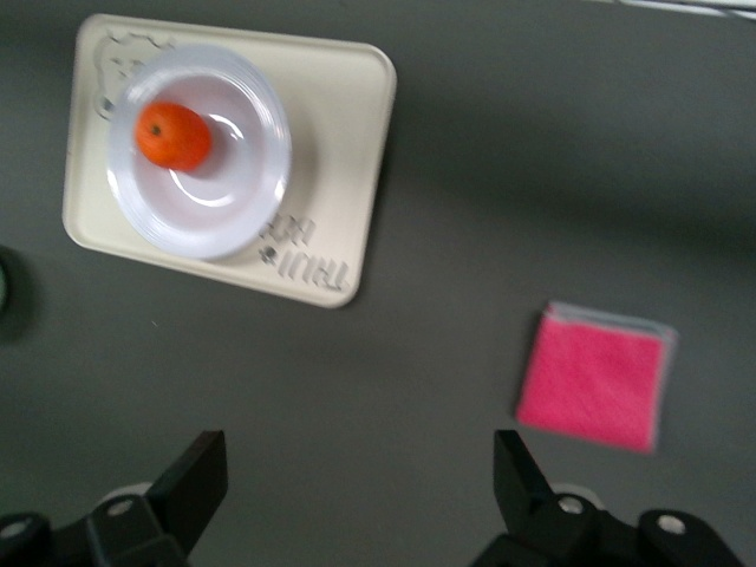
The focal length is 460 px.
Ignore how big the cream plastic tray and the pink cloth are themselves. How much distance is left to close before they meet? 19cm
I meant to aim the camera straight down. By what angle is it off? 15°
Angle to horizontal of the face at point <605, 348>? 3°
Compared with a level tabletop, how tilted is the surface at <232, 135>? 3°
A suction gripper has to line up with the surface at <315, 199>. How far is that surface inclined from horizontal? 1°
